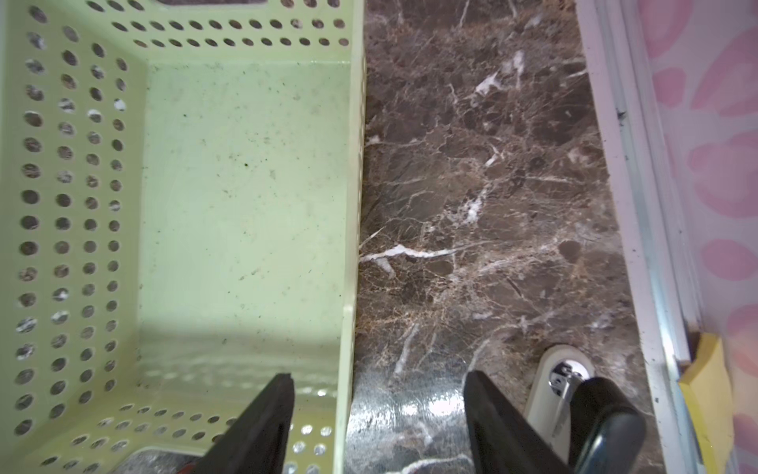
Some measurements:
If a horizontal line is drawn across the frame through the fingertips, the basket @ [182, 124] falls above it.
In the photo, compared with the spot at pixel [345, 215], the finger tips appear lower.
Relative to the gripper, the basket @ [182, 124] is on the left.
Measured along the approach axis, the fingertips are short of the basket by 18.1 cm.
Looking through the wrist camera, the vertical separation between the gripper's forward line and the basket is 6.7 cm up.
